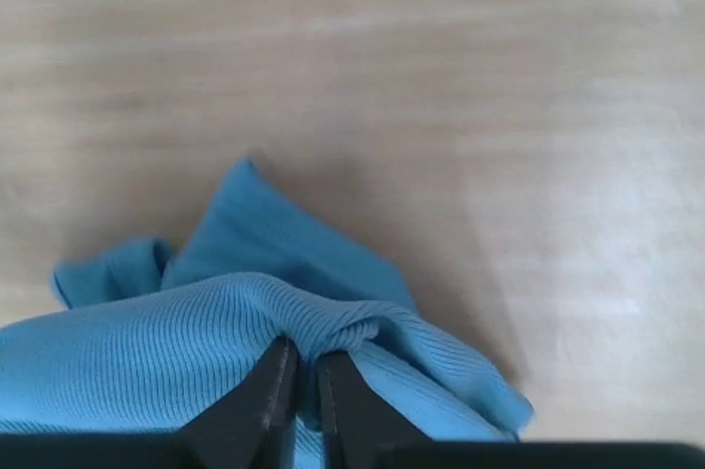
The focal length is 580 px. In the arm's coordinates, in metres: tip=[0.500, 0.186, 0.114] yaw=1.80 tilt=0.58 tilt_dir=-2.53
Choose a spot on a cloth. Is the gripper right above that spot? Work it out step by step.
Cloth: at (160, 332)
Going straight down, the gripper lands at: (360, 256)
Gap right in the picture ≈ -0.041 m
Gap up in the picture ≈ -0.002 m
Picture right, in the arm's axes = (cos(yaw), sin(yaw)) = (cos(1.80), sin(1.80)) = (-0.227, 0.974)
Picture up, in the arm's axes = (-sin(yaw), cos(yaw)) = (-0.974, -0.227)
Move = gap right × picture right + gap up × picture up = -0.041 × (-0.227, 0.974) + (-0.002) × (-0.974, -0.227) = (0.011, -0.039) m
Goal = tip + move = (0.500, 0.186) + (0.011, -0.039) = (0.511, 0.147) m
Distance to move = √(0.011² + (-0.039)²) = 0.041 m
Lined up (within 0.02 m)? 0.041 ≥ 0.02, so no
